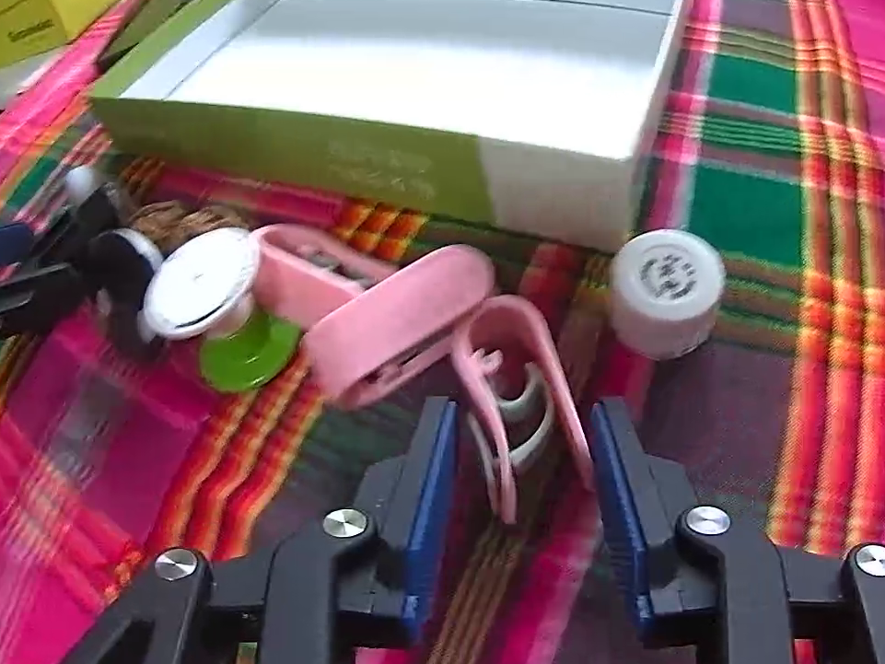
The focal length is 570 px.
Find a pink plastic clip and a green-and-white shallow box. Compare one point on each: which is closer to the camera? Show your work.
Pink plastic clip: pixel (504, 338), depth ~ 12.9 cm
Green-and-white shallow box: pixel (473, 76), depth ~ 21.8 cm
Depths: 12.9 < 21.8
Answer: pink plastic clip
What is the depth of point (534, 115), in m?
0.20
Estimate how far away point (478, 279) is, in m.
0.13
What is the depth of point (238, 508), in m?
0.12
